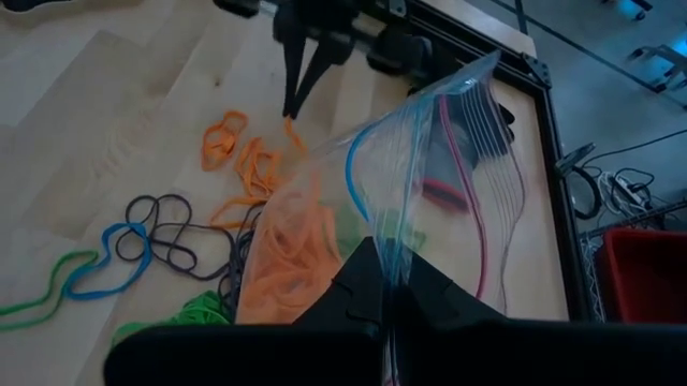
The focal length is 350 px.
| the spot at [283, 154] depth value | 37cm |
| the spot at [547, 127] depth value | 58cm |
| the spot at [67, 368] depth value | 23cm |
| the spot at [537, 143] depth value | 57cm |
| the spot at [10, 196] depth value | 26cm |
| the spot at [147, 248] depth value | 28cm |
